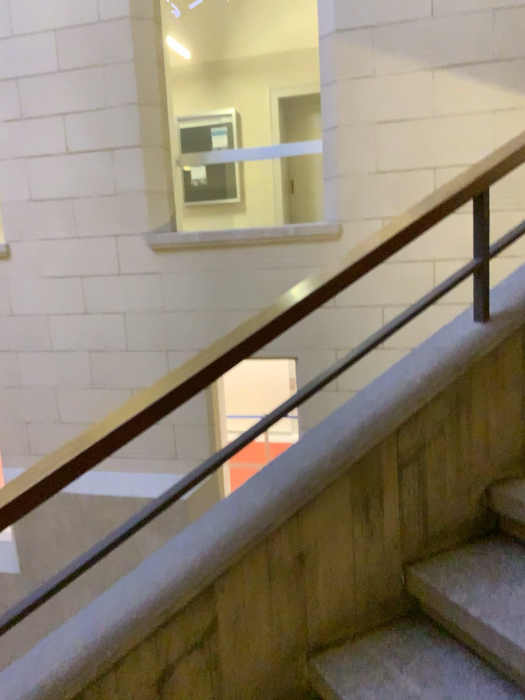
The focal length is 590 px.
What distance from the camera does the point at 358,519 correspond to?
1.55m

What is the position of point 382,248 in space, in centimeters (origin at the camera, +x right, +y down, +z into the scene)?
(33, -25, 157)

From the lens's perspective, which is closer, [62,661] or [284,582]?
[62,661]

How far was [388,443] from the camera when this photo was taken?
1.57 meters

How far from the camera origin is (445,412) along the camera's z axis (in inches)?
65.0

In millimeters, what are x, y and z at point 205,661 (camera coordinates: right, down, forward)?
(-134, 760, 1395)

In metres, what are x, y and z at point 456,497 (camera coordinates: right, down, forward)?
(0.57, 0.45, 1.71)

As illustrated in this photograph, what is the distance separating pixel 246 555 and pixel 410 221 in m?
0.97

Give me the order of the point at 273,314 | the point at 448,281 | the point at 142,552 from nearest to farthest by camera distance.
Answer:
the point at 273,314, the point at 142,552, the point at 448,281

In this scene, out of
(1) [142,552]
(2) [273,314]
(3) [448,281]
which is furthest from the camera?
(3) [448,281]

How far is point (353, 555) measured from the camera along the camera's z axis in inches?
61.3

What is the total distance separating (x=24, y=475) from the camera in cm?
121

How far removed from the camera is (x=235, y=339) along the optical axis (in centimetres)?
142

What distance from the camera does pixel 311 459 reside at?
1.55 m

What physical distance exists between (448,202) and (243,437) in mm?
882

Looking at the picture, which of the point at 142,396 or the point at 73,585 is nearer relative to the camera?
the point at 142,396

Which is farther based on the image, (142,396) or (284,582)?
(284,582)

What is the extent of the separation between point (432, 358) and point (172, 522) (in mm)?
886

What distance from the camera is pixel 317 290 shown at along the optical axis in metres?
1.48

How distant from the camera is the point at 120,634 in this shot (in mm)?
1319

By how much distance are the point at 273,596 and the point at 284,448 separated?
16.3 inches

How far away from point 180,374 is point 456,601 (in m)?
0.88

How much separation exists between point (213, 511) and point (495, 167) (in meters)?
1.26
